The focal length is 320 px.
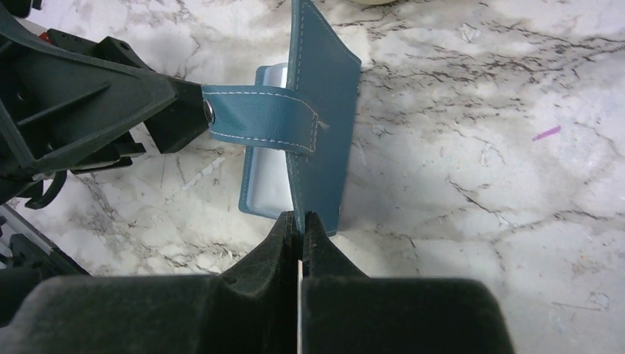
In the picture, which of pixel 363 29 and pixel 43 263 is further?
pixel 43 263

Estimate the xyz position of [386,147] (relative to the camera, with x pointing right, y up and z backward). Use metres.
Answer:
(0.042, 0.018, -0.187)

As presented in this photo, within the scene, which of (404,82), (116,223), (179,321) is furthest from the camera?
(116,223)

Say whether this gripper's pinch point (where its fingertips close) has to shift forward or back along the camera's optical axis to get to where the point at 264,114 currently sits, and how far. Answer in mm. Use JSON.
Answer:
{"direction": "back", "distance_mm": 40}

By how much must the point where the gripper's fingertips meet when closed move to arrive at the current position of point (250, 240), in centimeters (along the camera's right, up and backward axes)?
(-4.1, -2.6, -8.4)

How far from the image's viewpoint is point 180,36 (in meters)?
0.280

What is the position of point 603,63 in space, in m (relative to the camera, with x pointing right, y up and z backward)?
(0.129, 0.051, -0.141)

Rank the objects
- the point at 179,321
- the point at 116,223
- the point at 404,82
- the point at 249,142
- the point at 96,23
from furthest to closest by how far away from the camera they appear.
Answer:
the point at 96,23
the point at 116,223
the point at 404,82
the point at 249,142
the point at 179,321

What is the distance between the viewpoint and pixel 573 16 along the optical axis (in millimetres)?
147

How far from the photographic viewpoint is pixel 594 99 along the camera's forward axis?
14.2 centimetres

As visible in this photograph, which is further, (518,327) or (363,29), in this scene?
(363,29)

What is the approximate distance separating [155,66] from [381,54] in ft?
0.711

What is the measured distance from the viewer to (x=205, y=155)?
259mm

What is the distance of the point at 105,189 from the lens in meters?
0.328

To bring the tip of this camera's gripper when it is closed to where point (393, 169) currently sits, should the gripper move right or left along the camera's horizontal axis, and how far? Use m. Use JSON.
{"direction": "right", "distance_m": 0.051}

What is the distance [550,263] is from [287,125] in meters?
0.138

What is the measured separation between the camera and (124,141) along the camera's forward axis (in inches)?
9.36

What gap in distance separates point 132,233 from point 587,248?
13.32 inches

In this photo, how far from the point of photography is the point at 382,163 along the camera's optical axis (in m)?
0.188

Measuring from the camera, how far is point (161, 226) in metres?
0.283

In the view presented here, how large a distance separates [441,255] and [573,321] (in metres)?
0.061

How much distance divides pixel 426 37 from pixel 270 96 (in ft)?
0.382

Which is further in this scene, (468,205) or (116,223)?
(116,223)

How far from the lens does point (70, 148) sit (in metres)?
0.162

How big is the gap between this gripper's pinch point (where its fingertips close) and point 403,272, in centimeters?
7.2

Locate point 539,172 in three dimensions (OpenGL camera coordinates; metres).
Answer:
(0.107, 0.003, -0.151)

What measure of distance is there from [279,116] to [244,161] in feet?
0.369
